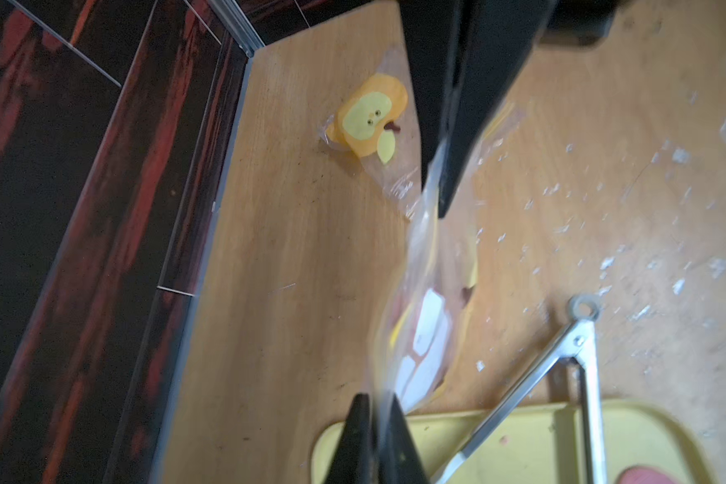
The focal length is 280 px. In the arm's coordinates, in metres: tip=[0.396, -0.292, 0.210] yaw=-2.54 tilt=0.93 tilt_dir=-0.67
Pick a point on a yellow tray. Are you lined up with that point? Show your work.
Yellow tray: at (530, 458)
Spot straight below the gripper: (447, 386)
Gap right in the picture ≈ 0.059 m
Gap up in the picture ≈ -0.050 m
Picture right, in the arm's axes = (cos(yaw), sin(yaw)) = (cos(-2.54), sin(-2.54)) = (-0.824, -0.566)
Picture up, in the arm's axes = (-sin(yaw), cos(yaw)) = (0.566, -0.824)
Move = gap right × picture right + gap up × picture up = 0.059 × (-0.824, -0.566) + (-0.050) × (0.566, -0.824) = (-0.077, 0.008) m
New position = tip + move = (0.396, -0.292) + (-0.077, 0.008) = (0.319, -0.284) m
Distance to move = √((-0.077)² + 0.008²) = 0.077 m
Lined up (within 0.02 m)? 0.077 ≥ 0.02, so no
